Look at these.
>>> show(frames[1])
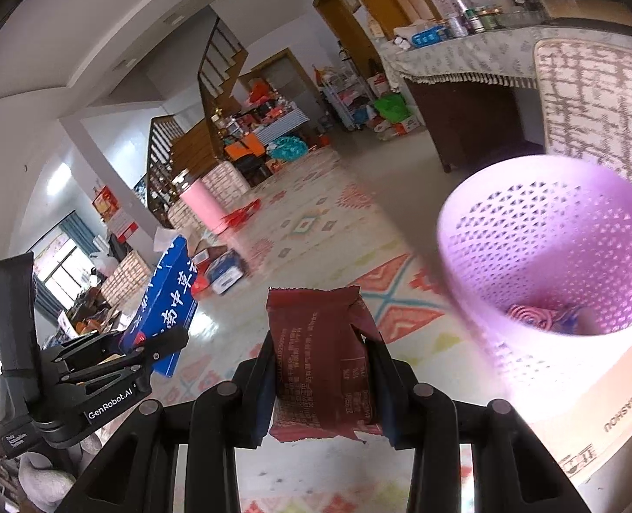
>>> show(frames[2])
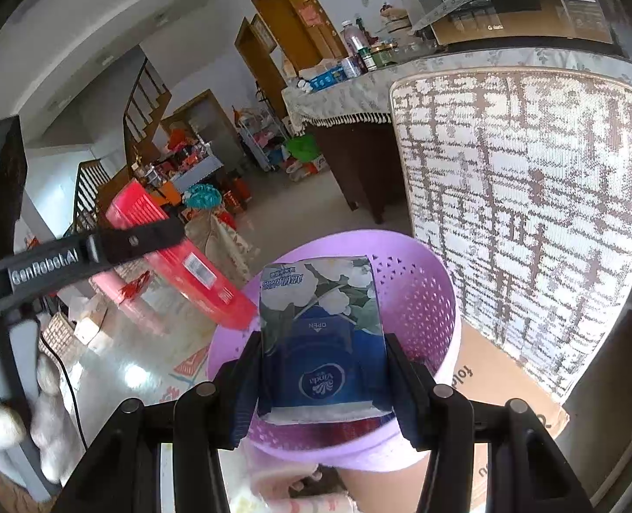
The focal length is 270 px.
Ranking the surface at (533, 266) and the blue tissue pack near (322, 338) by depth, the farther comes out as the surface at (533, 266).
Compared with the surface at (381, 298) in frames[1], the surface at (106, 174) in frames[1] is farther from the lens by 2.10 metres.
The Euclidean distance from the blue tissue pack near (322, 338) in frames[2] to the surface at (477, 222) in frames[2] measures 0.35 metres.
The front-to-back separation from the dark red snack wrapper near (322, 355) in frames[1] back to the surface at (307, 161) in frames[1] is 0.60 metres.
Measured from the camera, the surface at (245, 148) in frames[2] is 4.22 metres away.
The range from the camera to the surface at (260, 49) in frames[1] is 3.73 metres.
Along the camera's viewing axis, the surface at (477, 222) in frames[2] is 0.34 metres out.
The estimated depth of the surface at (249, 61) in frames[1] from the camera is 3.85 metres.
